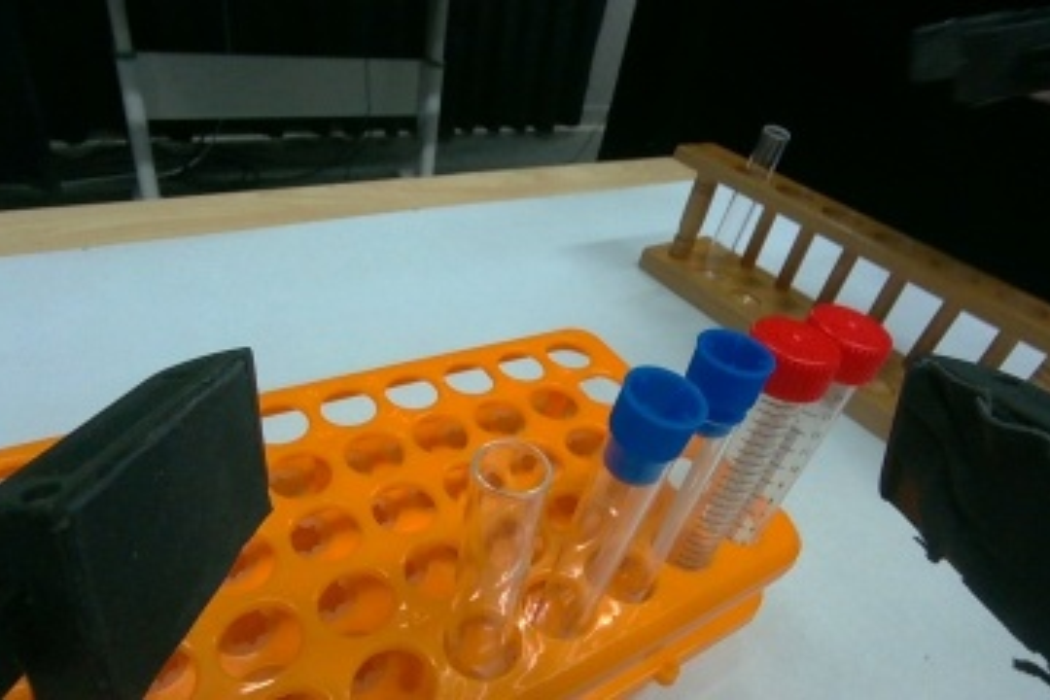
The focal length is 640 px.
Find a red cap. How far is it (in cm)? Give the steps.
Location: (861, 339)
Edges: (839, 304), (871, 376)
Apparent span = √((871 − 839)² + (376 − 304)²) = 79 px
Actual span ≈ 2.0 cm
Distance = focal length × actual span / apparent span = 640 × 2.0 / 79 = 16.2 cm
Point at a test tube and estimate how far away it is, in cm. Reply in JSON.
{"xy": [657, 415], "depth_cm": 11.9}
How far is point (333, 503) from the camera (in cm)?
17.5
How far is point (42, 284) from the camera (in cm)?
30.8
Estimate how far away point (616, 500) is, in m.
0.126
